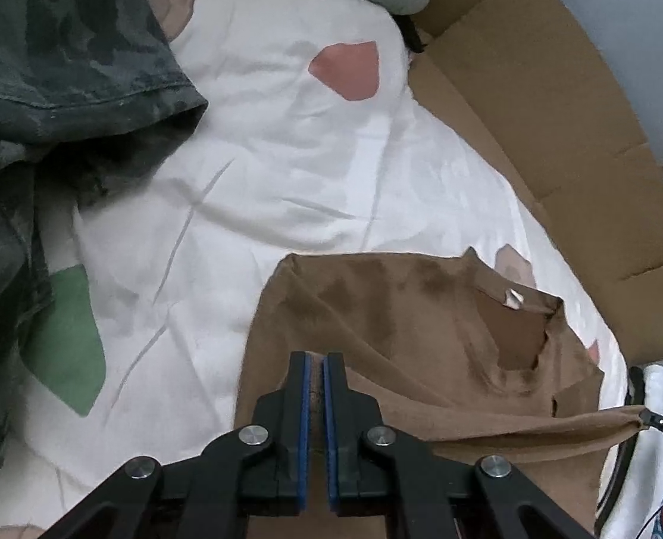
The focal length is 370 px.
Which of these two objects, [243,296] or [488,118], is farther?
[488,118]

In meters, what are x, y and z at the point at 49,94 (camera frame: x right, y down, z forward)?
(-0.130, -0.083, 0.117)

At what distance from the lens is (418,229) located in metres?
0.329

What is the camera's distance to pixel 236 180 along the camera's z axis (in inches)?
9.29

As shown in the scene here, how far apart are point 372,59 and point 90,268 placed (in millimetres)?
275

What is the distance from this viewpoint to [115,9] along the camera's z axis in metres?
0.158

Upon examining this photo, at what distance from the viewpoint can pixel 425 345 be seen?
0.289 m

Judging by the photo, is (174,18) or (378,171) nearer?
(174,18)

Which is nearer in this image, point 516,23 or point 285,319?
point 285,319

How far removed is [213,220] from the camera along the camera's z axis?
0.224 m

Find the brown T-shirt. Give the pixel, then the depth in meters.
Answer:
(409, 311), 0.287 meters

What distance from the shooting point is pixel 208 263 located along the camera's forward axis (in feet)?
0.717

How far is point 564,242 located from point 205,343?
55.9cm

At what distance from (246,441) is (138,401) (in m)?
0.147

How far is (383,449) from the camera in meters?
0.071

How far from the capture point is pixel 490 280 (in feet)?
1.136

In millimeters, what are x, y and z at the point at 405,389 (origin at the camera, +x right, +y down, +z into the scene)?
(56, 90, 260)

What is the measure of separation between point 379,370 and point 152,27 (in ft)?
0.954
